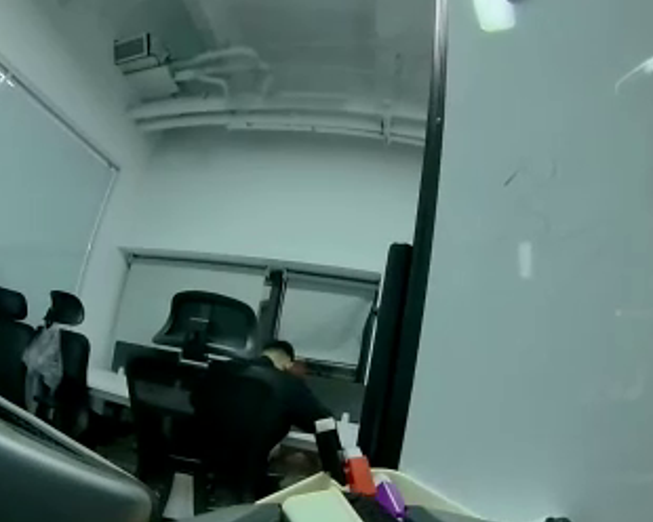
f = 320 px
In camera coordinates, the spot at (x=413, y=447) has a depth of 17.0 cm.
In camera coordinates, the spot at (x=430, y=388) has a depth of 17.8 cm.
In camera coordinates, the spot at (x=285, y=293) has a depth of 242.8 cm.
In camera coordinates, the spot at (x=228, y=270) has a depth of 246.4 cm.
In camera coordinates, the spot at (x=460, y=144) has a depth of 23.7 cm.
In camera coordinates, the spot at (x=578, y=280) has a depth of 11.7 cm.
